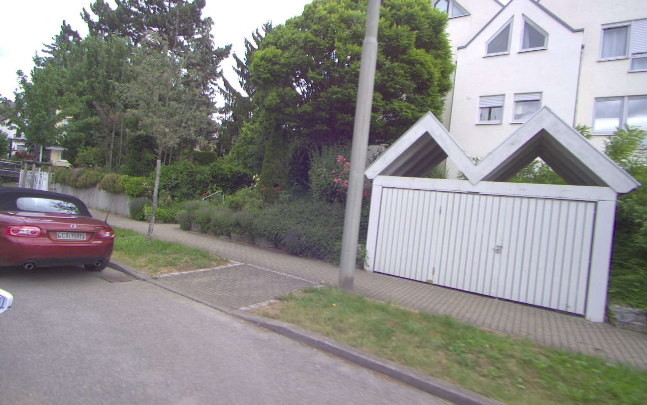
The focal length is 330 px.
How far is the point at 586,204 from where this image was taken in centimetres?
725

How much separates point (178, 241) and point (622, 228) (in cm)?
1189

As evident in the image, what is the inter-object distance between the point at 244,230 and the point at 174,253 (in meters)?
3.05

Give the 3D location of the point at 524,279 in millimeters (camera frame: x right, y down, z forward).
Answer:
(4005, 1302, 6672)

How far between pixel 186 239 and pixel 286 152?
4.40 metres

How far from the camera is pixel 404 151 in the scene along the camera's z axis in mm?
8032

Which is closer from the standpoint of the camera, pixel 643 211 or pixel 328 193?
pixel 643 211

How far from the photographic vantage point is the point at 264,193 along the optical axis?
454 inches

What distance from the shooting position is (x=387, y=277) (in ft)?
25.7

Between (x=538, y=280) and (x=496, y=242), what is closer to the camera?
(x=538, y=280)

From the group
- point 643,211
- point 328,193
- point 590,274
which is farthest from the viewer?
point 328,193

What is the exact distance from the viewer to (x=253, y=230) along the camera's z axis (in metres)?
10.3

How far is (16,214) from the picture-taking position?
4.64m

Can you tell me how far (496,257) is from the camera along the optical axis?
273 inches

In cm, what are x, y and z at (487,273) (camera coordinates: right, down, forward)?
(340, 123, 695)

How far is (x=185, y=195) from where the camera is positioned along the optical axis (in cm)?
1542

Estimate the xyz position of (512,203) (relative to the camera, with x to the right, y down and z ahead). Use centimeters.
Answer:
(385, -17, 684)

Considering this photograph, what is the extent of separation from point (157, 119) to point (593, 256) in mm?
9830

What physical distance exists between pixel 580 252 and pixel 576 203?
2.95 ft

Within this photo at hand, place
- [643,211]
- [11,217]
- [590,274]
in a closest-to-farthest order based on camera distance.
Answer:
[11,217] → [590,274] → [643,211]

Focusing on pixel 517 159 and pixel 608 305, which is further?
pixel 517 159

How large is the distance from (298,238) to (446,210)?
13.0 feet

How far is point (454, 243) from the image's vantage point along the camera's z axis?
7.38m
